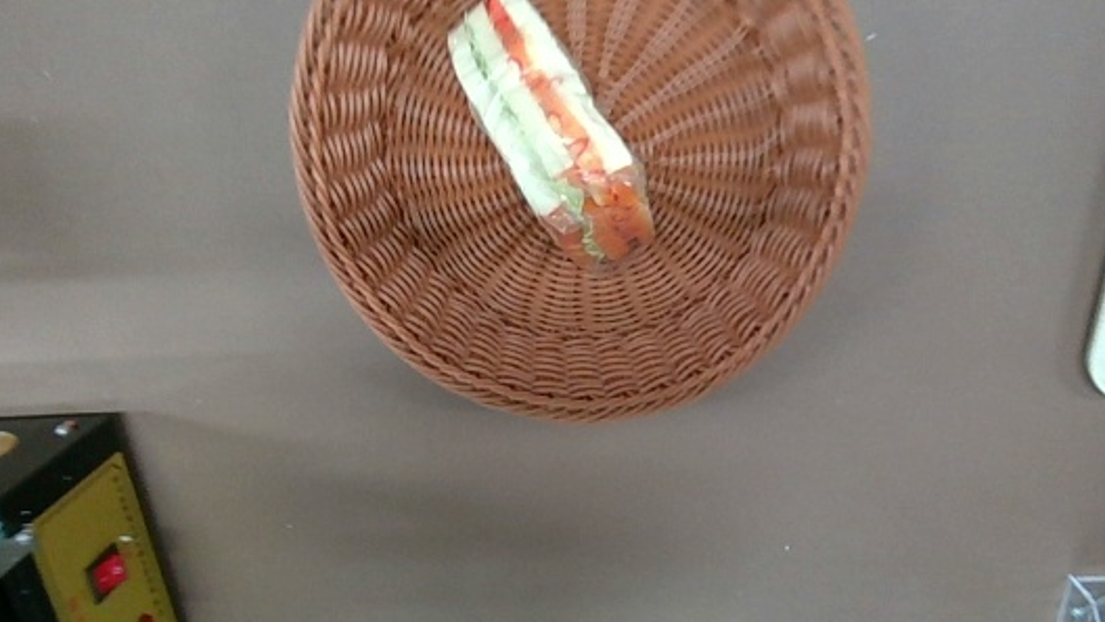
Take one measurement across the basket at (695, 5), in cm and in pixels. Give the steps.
Actual size: about 29.1 cm
Edges: (294, 152), (867, 152)
Size in the image = 867 - 294 = 573 px
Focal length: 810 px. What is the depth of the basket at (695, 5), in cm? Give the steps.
Depth = focal length * actual size / size in the image = 810 * 29.1 / 573 = 41.1 cm
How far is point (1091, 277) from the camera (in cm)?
48.8
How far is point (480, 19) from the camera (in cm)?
40.8
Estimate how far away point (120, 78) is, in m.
0.454
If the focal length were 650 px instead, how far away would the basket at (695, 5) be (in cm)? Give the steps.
Depth = focal length * actual size / size in the image = 650 * 29.1 / 573 = 33.0 cm
